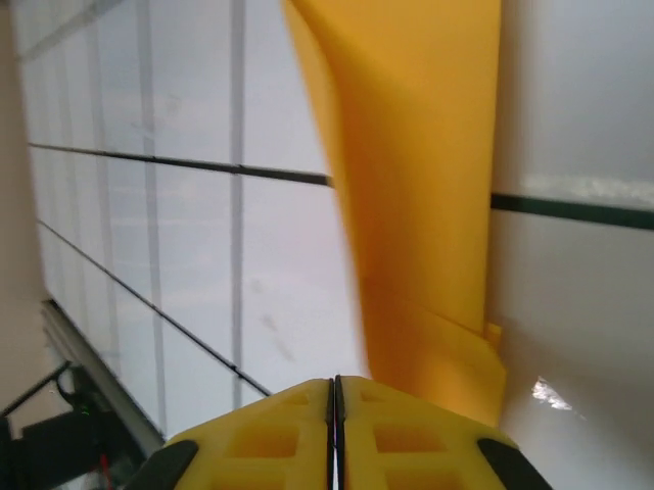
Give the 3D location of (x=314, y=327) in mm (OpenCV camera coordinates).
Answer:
(-5, 30, 158)

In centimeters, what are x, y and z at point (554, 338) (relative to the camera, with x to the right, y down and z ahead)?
(5.4, 2.1, 9.5)

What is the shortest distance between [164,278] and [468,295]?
0.687ft

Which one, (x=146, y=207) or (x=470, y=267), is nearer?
(x=470, y=267)

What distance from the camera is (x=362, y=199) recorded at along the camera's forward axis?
12.6 cm

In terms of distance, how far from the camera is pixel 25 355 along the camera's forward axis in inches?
23.96

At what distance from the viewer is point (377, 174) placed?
12.0 centimetres

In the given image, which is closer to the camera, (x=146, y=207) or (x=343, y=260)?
(x=343, y=260)

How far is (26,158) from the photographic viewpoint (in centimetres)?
55.1

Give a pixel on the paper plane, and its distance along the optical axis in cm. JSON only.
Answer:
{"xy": [424, 204], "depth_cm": 11.0}

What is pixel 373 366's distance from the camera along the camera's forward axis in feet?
0.431

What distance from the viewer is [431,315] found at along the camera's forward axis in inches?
4.42

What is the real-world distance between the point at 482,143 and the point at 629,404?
0.217ft

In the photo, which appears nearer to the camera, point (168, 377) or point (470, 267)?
point (470, 267)

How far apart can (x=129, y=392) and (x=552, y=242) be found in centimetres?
35.8

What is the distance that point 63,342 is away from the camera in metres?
0.525

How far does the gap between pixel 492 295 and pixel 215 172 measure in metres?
0.143

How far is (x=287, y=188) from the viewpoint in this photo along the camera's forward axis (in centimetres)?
15.8
